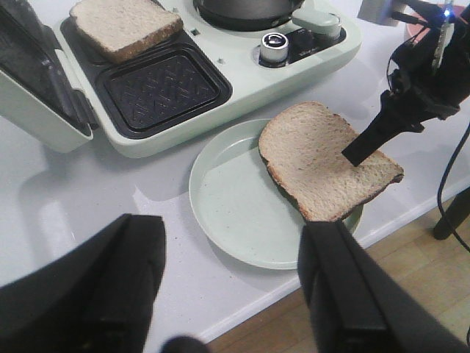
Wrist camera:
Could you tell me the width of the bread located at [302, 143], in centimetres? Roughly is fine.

The bread located at [302, 143]: about 14cm.

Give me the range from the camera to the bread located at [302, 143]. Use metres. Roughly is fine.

It's 0.40m away.

